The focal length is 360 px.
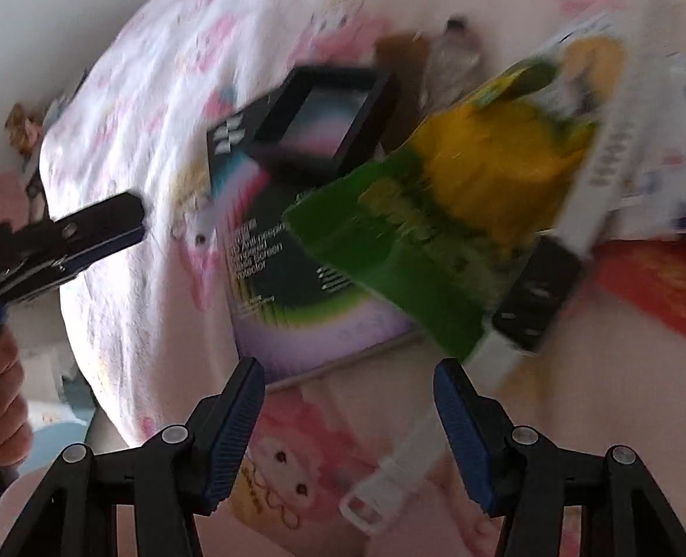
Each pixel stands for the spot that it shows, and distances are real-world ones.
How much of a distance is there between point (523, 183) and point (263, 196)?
0.124m

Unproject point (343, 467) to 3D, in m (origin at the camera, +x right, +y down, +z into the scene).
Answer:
(0.000, 0.079, 0.137)

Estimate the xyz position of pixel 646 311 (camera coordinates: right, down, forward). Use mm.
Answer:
(116, 14, 103)

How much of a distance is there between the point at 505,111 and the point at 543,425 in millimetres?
117

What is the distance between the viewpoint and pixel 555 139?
0.342 feet

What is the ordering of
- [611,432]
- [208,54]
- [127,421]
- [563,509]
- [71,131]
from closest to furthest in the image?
[563,509] → [611,432] → [127,421] → [208,54] → [71,131]

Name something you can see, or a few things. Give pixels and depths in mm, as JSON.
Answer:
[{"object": "small black frame box", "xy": [323, 116], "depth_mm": 174}, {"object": "smartwatch", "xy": [534, 304], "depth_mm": 103}]

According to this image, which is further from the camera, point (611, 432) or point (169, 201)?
point (169, 201)

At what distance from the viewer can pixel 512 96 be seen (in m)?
0.112

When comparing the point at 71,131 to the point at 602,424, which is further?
the point at 71,131

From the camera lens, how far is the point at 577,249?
9.9 cm

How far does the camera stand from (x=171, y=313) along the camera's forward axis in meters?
0.205

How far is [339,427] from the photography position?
14.2 centimetres

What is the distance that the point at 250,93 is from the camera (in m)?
0.225

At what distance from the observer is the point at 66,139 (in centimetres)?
46.9

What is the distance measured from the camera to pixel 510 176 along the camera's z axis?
0.107 meters

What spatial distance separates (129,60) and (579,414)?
642 mm

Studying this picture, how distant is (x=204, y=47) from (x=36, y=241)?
0.277 m
